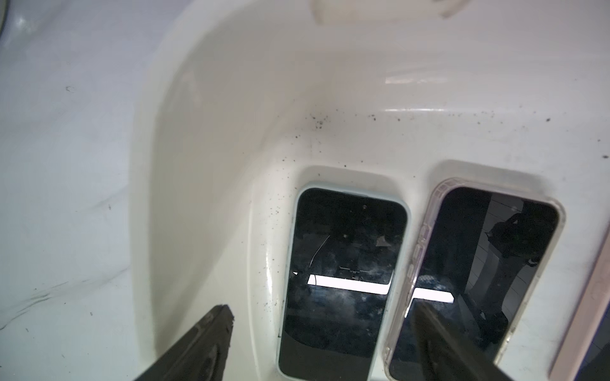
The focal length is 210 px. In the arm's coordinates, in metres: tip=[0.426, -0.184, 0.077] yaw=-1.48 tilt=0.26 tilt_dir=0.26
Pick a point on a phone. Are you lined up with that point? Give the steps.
Phone: pixel (350, 224)
Spot straight below the gripper: (316, 250)
Offset right in the picture ≈ 0.023 m
Offset up in the picture ≈ 0.018 m
Picture right, in the arm's axes = (cos(yaw), sin(yaw)) = (cos(-1.48), sin(-1.48)) = (0.091, -0.996)
Picture up, in the arm's axes = (-sin(yaw), cos(yaw)) = (0.996, 0.091)
Move = offset right × picture right + offset up × picture up = 0.023 × (0.091, -0.996) + 0.018 × (0.996, 0.091) = (0.020, -0.021) m
New position = tip + move = (0.426, -0.184) + (0.020, -0.021) = (0.446, -0.205) m
Length of the move = √(0.020² + (-0.021)²) = 0.029 m
Lined up (within 0.02 m)? 0.029 ≥ 0.02, so no
